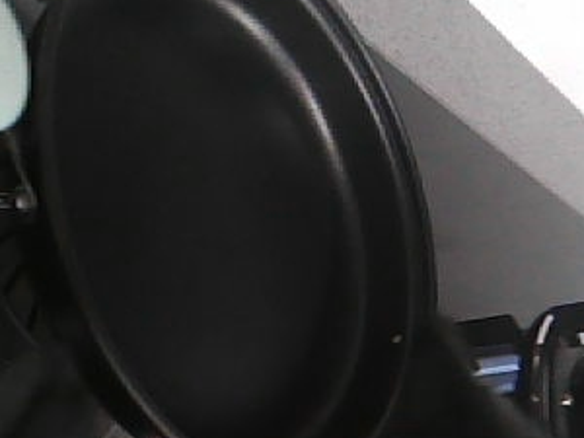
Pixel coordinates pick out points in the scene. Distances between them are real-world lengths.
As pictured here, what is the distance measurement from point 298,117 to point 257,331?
0.08 meters

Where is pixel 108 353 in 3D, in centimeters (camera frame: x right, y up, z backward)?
(-3.9, -2.8, -19.9)

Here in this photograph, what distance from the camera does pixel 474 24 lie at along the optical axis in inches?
25.22

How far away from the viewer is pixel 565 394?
0.58 meters

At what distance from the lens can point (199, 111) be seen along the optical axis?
0.29 m

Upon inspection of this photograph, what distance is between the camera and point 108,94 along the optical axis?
0.848 ft

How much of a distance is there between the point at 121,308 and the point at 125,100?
6.1 centimetres

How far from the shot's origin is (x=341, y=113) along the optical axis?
32.9 cm

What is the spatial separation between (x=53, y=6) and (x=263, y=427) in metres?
0.13

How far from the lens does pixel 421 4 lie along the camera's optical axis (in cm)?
58.2

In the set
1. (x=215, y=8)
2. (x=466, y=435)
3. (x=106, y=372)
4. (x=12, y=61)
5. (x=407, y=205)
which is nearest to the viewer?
(x=466, y=435)

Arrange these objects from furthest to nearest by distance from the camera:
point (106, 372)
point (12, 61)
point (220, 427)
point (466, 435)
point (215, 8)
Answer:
point (215, 8) → point (220, 427) → point (106, 372) → point (12, 61) → point (466, 435)

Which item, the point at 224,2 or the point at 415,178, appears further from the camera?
the point at 415,178

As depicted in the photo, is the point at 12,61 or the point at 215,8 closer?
the point at 12,61

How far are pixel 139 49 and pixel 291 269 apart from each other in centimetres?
8.6

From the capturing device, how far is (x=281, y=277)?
303 mm

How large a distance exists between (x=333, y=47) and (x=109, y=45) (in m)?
0.09

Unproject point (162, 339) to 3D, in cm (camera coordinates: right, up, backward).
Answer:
(-3.4, -3.2, -25.0)

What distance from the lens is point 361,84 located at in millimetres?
327

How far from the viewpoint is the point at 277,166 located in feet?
1.03

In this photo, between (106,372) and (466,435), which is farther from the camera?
(106,372)

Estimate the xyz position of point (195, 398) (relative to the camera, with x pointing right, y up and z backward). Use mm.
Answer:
(-26, -48, -255)

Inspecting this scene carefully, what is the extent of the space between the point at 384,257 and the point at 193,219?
78 mm
